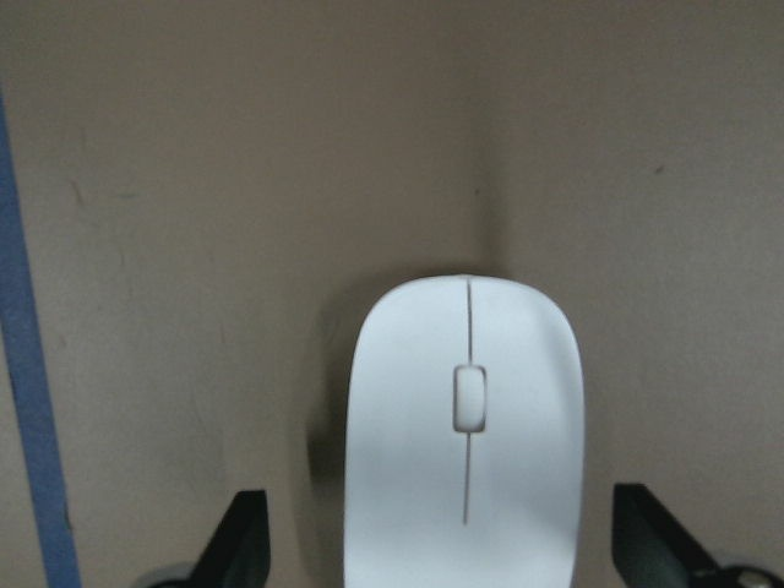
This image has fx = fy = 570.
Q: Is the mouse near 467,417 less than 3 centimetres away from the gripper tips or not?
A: no
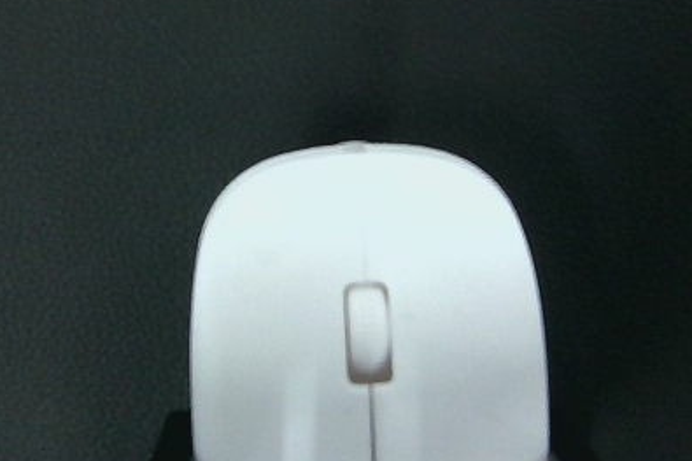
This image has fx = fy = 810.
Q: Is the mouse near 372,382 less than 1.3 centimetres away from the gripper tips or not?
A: no
